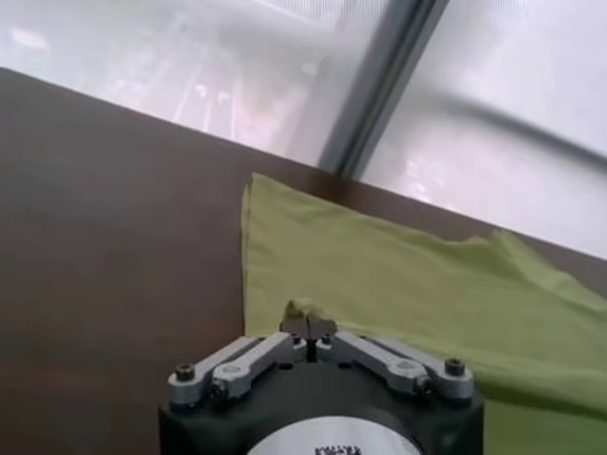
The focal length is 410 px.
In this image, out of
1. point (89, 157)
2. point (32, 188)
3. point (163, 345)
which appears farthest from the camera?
point (89, 157)

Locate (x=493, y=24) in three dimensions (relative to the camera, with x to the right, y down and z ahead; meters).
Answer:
(0.324, -0.346, 0.698)

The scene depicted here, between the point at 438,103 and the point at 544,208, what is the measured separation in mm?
365

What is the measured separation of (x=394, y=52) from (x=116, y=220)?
55.4 cm

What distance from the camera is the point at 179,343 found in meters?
0.292

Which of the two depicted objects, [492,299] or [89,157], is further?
[492,299]

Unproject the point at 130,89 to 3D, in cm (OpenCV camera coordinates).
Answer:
(-29.3, -23.3, 67.7)

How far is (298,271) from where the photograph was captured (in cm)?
40.2

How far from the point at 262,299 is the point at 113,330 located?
0.122 metres

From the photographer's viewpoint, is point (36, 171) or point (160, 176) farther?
point (160, 176)

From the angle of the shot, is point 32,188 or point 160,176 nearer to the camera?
point 32,188

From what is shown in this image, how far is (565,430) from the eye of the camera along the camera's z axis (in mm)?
348

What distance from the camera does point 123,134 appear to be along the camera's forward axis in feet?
1.622

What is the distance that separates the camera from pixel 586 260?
74.1 centimetres

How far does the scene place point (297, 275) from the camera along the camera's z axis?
15.63 inches

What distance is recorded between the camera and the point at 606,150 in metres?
0.843

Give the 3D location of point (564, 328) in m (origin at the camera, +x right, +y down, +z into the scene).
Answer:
(0.322, 0.125, 0.508)

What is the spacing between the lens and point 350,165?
2.621ft

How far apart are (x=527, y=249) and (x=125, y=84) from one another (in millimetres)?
708

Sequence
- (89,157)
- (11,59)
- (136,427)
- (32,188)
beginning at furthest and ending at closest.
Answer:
(11,59)
(89,157)
(32,188)
(136,427)

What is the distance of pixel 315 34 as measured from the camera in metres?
0.671

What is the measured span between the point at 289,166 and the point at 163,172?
19.6 cm

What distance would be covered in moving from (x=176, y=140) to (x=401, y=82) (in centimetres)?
42.1
